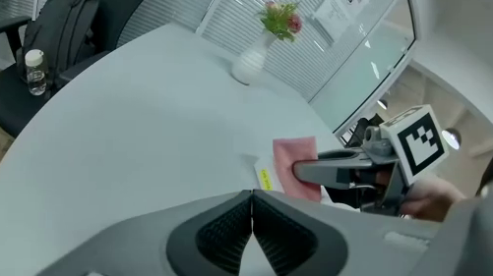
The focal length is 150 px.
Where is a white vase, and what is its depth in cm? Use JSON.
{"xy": [249, 65], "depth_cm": 48.9}
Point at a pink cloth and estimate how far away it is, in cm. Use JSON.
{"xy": [288, 150], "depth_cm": 21.1}
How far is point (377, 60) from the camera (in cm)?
137.9
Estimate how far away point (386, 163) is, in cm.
13.3
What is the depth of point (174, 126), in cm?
20.3
